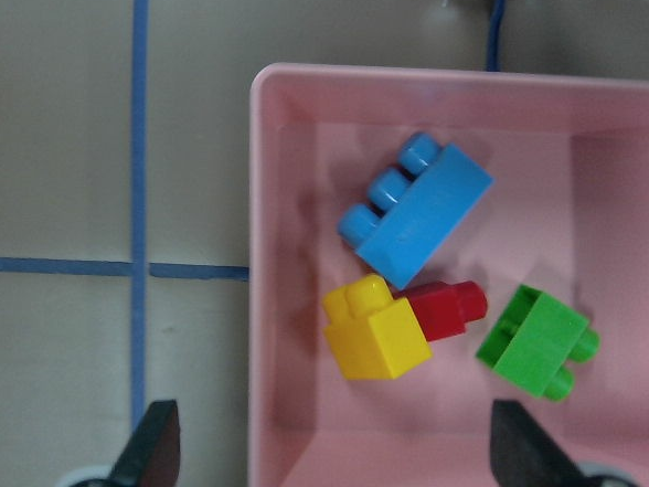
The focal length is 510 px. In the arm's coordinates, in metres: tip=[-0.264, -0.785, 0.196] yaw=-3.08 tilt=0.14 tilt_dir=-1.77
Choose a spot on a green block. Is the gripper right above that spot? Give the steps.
Green block: at (540, 332)
Where the gripper would land: (308, 312)
Gap right in the image ≈ 0.148 m
Gap up in the image ≈ -0.011 m
Image right, in the arm's axes = (cos(yaw), sin(yaw)) = (cos(-3.08), sin(-3.08)) = (-0.998, -0.062)
Image up, in the arm's axes = (-sin(yaw), cos(yaw)) = (0.062, -0.998)
Move = gap right · image right + gap up · image up = 0.148 · (-0.998, -0.062) + (-0.011) · (0.062, -0.998) = (-0.148, 0.002) m
Target = tip + move = (-0.264, -0.785) + (-0.148, 0.002) = (-0.412, -0.783) m
Distance to move = √((-0.148)² + 0.002²) = 0.148 m
Lined up (within 0.02 m)? 0.148 ≥ 0.02, so no
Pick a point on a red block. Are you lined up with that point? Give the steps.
Red block: at (444, 307)
Where the gripper would land: (308, 312)
Gap right in the image ≈ 0.086 m
Gap up in the image ≈ 0.007 m
Image right, in the arm's axes = (cos(yaw), sin(yaw)) = (cos(-3.08), sin(-3.08)) = (-0.998, -0.062)
Image up, in the arm's axes = (-sin(yaw), cos(yaw)) = (0.062, -0.998)
Move = gap right · image right + gap up · image up = 0.086 · (-0.998, -0.062) + 0.007 · (0.062, -0.998) = (-0.085, -0.012) m
Target = tip + move = (-0.264, -0.785) + (-0.085, -0.012) = (-0.349, -0.797) m
Distance to move = √((-0.085)² + (-0.012)²) = 0.086 m
Lined up (within 0.02 m)? 0.086 ≥ 0.02, so no
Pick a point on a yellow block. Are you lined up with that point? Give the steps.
Yellow block: at (375, 338)
Where the gripper would land: (308, 312)
Gap right in the image ≈ 0.036 m
Gap up in the image ≈ -0.006 m
Image right, in the arm's axes = (cos(yaw), sin(yaw)) = (cos(-3.08), sin(-3.08)) = (-0.998, -0.062)
Image up, in the arm's axes = (-sin(yaw), cos(yaw)) = (0.062, -0.998)
Move = gap right · image right + gap up · image up = 0.036 · (-0.998, -0.062) + (-0.006) · (0.062, -0.998) = (-0.036, 0.004) m
Target = tip + move = (-0.264, -0.785) + (-0.036, 0.004) = (-0.300, -0.781) m
Distance to move = √((-0.036)² + 0.004²) = 0.036 m
Lined up (within 0.02 m)? 0.036 ≥ 0.02, so no
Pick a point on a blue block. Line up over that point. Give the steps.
Blue block: at (424, 208)
Where the gripper would land: (308, 312)
Gap right in the image ≈ 0.073 m
Gap up in the image ≈ 0.070 m
Image right, in the arm's axes = (cos(yaw), sin(yaw)) = (cos(-3.08), sin(-3.08)) = (-0.998, -0.062)
Image up, in the arm's axes = (-sin(yaw), cos(yaw)) = (0.062, -0.998)
Move = gap right · image right + gap up · image up = 0.073 · (-0.998, -0.062) + 0.070 · (0.062, -0.998) = (-0.069, -0.074) m
Target = tip + move = (-0.264, -0.785) + (-0.069, -0.074) = (-0.333, -0.859) m
Distance to move = √((-0.069)² + (-0.074)²) = 0.101 m
Lined up to begin with (within 0.02 m)? 0.101 ≥ 0.02, so no
